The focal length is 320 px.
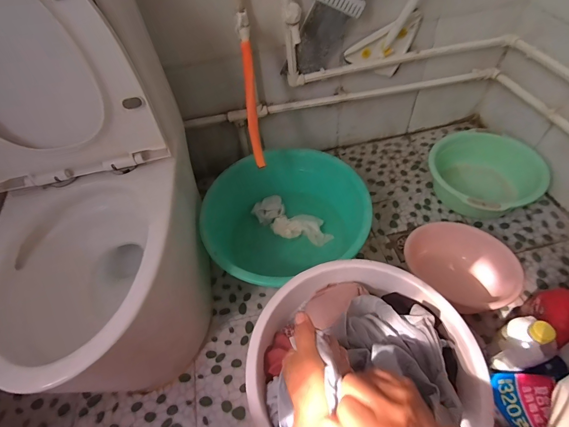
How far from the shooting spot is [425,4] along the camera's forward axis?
82.8 centimetres

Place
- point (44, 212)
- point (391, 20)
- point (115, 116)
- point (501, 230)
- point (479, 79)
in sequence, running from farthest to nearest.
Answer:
point (479, 79), point (501, 230), point (391, 20), point (44, 212), point (115, 116)

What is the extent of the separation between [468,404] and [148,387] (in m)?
0.668

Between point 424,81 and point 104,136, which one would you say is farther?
point 424,81

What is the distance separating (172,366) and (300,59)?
864mm

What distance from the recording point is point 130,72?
572 millimetres

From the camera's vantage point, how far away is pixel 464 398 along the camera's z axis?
44.0cm

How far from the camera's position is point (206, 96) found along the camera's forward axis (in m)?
0.917

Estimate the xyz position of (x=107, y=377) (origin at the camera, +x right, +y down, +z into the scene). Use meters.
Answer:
(-0.376, 0.349, 0.671)

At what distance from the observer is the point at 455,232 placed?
84.9 cm

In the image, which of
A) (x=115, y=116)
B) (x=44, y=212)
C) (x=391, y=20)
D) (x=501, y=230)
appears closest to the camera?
(x=115, y=116)

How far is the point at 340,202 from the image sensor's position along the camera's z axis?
915 millimetres

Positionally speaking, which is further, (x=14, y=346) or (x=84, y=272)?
(x=84, y=272)

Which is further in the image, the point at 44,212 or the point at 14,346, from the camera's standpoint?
the point at 44,212

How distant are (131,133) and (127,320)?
1.186ft

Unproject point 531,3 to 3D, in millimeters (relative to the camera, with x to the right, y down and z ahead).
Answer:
(643, -547, 819)

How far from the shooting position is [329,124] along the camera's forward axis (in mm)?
1102

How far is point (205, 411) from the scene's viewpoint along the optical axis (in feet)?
2.362

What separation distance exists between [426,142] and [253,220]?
0.685m

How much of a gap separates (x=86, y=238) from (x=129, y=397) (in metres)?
0.391

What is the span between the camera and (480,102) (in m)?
1.096

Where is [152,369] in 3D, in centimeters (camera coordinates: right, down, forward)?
(-30.9, 36.6, 73.8)

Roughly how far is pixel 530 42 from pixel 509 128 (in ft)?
0.840
